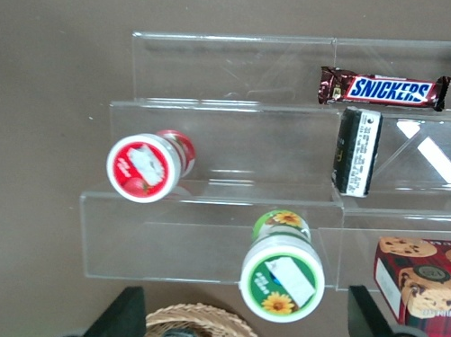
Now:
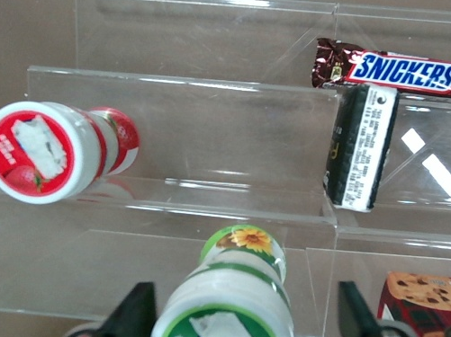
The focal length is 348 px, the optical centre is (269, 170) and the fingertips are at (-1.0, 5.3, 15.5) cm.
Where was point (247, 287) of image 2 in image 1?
[295, 243]
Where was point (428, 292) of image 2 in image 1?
[405, 247]
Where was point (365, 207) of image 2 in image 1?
[363, 193]
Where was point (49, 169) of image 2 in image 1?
[152, 179]
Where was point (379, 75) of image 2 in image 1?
[369, 94]
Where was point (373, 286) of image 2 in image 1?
[369, 249]
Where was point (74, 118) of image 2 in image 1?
[165, 144]
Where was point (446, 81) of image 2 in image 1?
[420, 95]
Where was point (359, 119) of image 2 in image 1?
[356, 134]
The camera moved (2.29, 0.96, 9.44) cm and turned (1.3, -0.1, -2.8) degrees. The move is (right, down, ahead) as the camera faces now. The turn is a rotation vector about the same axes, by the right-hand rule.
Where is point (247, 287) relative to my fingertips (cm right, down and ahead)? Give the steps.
Match in image 1: (295, 243)
Lens distortion: small
With the camera's turn undone = (295, 243) rotated by (-1.3, 0.1, 2.8) degrees = (292, 252)
Shift in x = 292 − 247 = 45 px
Pixels from centre = 292 − 269 = 23 px
Depth = (focal length × move right − pixels from centre × move ahead) ÷ shift = (348 × 2.29 − 23 × 9.44) ÷ 45 = (796.92 − 217.12) ÷ 45 = 579.8 ÷ 45 = 12.9 cm
Right of the camera = (x − centre x) × depth ÷ focal length = (247 − 269) × 12.9 ÷ 348 = -0.8 cm
Down from the camera = (y − centre y) × depth ÷ focal length = (287 − 170) × 12.9 ÷ 348 = 4.3 cm
Offset = (right, down, depth) − fingertips = (-0.8, 4.3, 12.9) − (-1.0, 5.3, 15.5) = (0.2, -1.0, -2.6) cm
Between the fingers? maybe
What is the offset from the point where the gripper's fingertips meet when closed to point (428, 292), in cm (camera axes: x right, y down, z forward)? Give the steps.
Match in image 1: (405, 247)
Lens distortion: small
With the camera's turn undone = (405, 247) rotated by (-1.3, 0.1, 2.8) degrees = (402, 262)
Shift in y = 262 − 292 = -30 px
Pixels from centre = 262 − 170 = 92 px
Depth = (focal length × move down − pixels from centre × move ahead) ÷ shift = (348 × 0.96 − 92 × 9.44) ÷ (-30) = (334.08 − 868.48) ÷ (-30) = -534.4 ÷ (-30) = 17.8 cm
Right of the camera = (x − centre x) × depth ÷ focal length = (428 − 269) × 17.8 ÷ 348 = 8.1 cm
Down from the camera = (y − centre y) × depth ÷ focal length = (292 − 170) × 17.8 ÷ 348 = 6.2 cm
Offset = (right, down, depth) − fingertips = (8.1, 6.2, 17.8) − (-1.0, 5.3, 15.5) = (9.1, 0.9, 2.3) cm
Between the fingers? no
